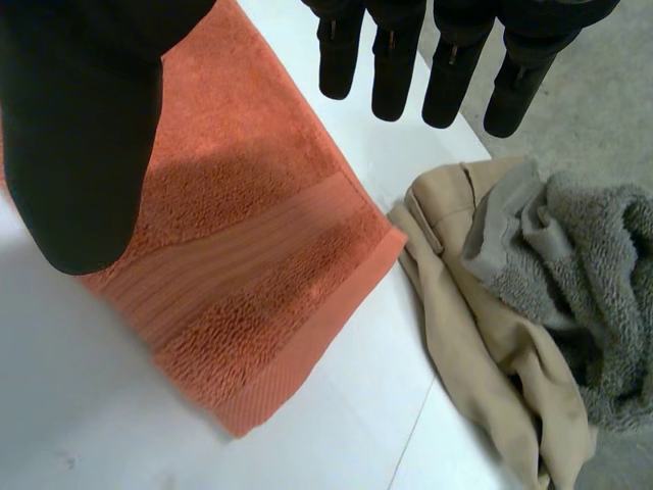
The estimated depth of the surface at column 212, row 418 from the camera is 166mm.
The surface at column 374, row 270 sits 260mm from the camera.
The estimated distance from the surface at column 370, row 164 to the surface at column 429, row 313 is 139mm.
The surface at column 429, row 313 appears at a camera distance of 275mm.
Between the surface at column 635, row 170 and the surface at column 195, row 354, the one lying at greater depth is the surface at column 635, row 170.
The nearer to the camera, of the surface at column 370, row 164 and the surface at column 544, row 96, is the surface at column 370, row 164.
